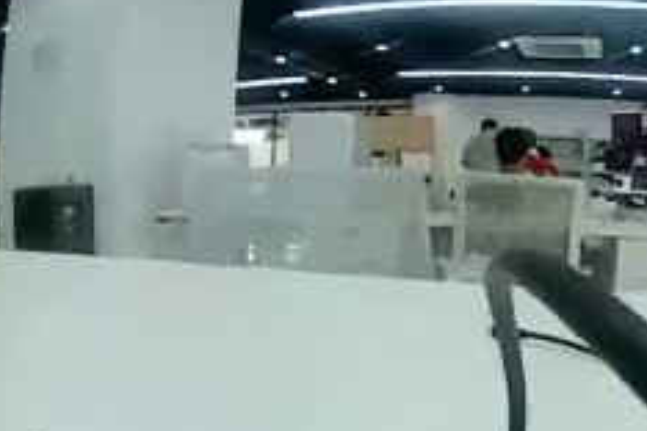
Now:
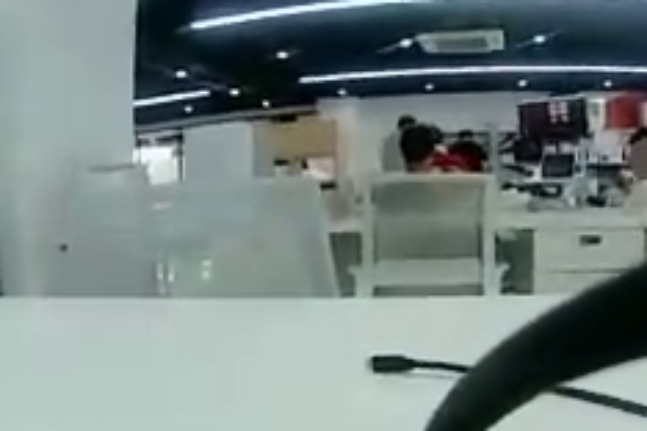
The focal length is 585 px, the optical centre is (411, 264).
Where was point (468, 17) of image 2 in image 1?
[566, 24]
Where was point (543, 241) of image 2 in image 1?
[625, 250]
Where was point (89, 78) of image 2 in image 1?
[192, 59]
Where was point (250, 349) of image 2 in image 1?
[363, 314]
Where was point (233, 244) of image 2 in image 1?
[340, 226]
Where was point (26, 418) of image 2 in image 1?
[173, 351]
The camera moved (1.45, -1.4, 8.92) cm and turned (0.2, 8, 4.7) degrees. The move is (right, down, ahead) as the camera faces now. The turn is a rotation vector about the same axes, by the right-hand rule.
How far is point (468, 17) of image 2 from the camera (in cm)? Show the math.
Same point in image 1: (566, 24)
Lens distortion: too large to triangulate
Estimated depth ≈ 484.3 cm
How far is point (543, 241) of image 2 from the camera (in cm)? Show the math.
Same point in image 1: (625, 250)
Lens distortion: too large to triangulate
Estimated depth ≈ 198.6 cm
